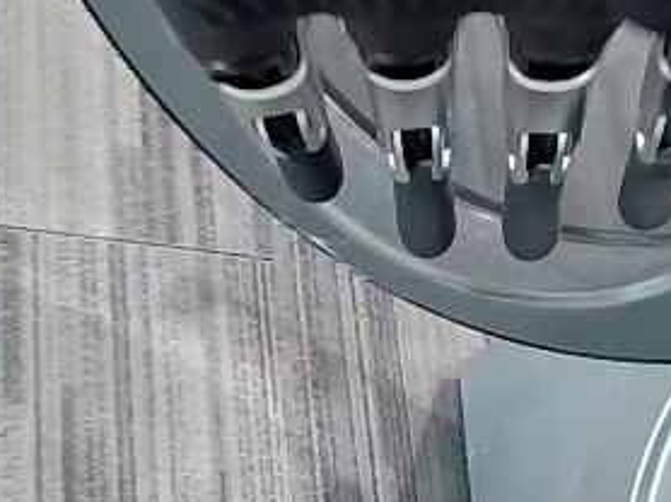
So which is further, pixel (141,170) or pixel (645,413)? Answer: Pixel (141,170)
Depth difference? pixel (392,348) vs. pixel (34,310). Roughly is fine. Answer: Around 9 cm
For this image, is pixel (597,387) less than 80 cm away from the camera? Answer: Yes
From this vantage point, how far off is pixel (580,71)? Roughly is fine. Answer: Around 11 cm
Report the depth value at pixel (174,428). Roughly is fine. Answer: Around 60 cm
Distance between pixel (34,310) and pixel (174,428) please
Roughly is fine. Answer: Around 13 cm
